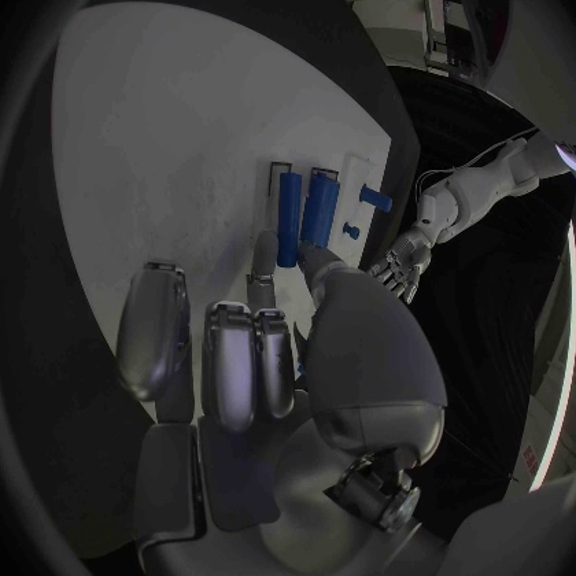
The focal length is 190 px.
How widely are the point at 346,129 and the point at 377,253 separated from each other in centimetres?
35.3

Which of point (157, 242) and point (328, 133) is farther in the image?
point (328, 133)

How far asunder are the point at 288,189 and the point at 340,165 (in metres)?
0.108

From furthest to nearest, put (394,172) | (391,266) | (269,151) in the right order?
1. (391,266)
2. (394,172)
3. (269,151)

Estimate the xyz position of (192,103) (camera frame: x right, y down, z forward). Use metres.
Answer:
(-0.050, -0.076, 0.070)

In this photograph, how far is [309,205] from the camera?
0.465 feet

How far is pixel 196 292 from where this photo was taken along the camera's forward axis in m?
0.120

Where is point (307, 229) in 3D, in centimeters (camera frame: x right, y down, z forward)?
(1.6, -3.9, 15.0)

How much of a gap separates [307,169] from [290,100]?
1.95 inches

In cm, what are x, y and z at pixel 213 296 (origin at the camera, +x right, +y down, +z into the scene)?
(-5.6, 0.5, 13.3)

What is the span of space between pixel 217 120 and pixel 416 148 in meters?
0.616

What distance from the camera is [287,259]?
0.138m

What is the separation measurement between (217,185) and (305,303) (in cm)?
17.4

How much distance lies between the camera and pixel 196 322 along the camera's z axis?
129mm

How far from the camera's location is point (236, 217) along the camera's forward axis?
121mm

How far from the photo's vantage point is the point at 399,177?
0.380 m

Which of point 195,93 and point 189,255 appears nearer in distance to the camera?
point 195,93

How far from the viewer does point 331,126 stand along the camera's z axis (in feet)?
0.483

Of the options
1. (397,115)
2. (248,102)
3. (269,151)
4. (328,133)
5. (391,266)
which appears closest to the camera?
(248,102)

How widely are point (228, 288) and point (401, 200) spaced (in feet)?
1.787

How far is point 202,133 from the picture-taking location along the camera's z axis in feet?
0.266

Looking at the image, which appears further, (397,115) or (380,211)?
(380,211)

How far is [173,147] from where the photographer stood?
0.241 feet
